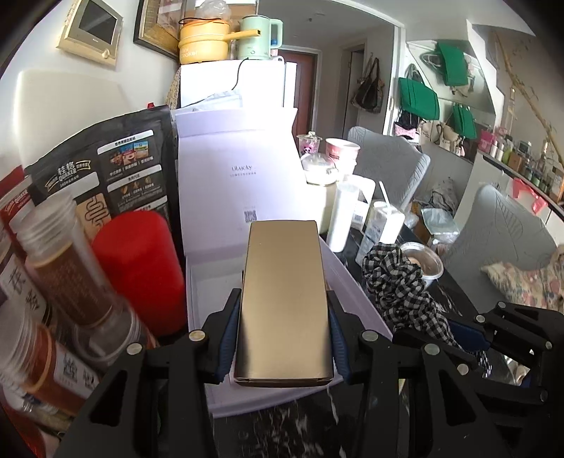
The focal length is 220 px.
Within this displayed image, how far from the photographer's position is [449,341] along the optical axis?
0.283ft

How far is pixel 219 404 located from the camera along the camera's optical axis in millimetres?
149

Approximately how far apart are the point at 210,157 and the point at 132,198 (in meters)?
0.157

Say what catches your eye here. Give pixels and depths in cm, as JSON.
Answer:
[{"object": "red canister", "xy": [141, 268], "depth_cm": 18.3}, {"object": "open white box", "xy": [208, 282], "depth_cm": 33.6}, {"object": "black pouch", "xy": [106, 169], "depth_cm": 20.6}, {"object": "flat gold box", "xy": [284, 299], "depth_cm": 10.7}]

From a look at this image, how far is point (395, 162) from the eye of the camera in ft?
2.064

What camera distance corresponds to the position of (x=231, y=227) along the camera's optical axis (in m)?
0.331

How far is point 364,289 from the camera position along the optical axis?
0.348 meters

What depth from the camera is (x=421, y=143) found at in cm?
165.3

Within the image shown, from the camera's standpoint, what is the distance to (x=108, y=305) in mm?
137

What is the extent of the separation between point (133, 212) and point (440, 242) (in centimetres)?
184.6

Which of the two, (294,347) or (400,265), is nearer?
(294,347)

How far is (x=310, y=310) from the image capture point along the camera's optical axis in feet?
0.337

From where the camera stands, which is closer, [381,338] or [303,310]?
[381,338]

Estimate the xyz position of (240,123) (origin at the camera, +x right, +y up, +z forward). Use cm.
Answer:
(-7.5, 21.6, 35.9)

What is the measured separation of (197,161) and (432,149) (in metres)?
2.408

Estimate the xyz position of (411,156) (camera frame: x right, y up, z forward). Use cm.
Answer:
(42.3, 26.5, 57.1)

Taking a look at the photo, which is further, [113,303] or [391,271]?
[113,303]

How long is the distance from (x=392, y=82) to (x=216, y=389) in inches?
85.80
